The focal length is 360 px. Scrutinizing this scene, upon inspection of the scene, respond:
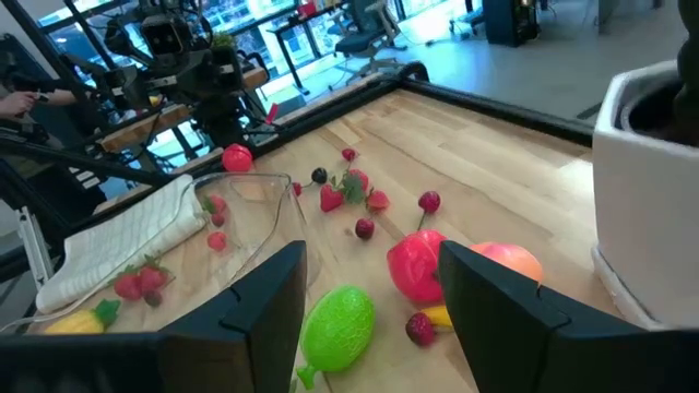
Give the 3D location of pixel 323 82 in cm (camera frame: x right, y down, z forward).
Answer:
(-28.9, -133.9, 430.5)

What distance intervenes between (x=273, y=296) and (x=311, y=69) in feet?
15.371

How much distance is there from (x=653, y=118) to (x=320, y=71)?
4.573 m

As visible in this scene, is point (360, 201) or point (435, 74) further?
point (435, 74)

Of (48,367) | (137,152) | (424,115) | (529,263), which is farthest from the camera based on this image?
(137,152)

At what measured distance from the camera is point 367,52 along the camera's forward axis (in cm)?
389.4

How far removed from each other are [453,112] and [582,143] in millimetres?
220

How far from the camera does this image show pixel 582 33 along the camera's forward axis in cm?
298.8

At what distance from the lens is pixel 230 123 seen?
67.9 centimetres

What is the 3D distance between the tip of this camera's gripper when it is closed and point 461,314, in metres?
0.029

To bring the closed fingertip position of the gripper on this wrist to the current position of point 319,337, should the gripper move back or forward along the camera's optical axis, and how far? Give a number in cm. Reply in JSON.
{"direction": "forward", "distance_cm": 15.6}

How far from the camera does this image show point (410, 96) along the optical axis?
2.349ft

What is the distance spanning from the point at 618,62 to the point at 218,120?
2.795 meters

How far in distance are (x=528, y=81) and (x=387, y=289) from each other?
2.781 m

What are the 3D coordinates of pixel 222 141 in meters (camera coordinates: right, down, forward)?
(-0.242, -0.100, 0.687)

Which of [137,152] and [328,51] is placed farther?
[328,51]

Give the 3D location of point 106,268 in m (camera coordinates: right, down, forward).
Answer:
(-0.350, 0.109, 0.512)

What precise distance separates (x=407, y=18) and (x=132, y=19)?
16.114ft

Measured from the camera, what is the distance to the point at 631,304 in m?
0.225

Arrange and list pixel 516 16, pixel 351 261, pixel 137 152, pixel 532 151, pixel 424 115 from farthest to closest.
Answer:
pixel 516 16 → pixel 137 152 → pixel 424 115 → pixel 532 151 → pixel 351 261

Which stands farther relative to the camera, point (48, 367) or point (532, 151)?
point (532, 151)

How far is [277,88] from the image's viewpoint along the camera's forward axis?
4.384 meters

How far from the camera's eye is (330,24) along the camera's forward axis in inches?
157.62

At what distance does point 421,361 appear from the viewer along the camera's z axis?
0.264 metres

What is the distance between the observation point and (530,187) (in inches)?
14.92

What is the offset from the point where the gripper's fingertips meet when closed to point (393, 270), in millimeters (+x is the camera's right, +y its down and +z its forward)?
(28, 47, 193)

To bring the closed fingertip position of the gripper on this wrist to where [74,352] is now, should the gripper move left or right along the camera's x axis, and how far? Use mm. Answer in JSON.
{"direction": "left", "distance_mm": 37}
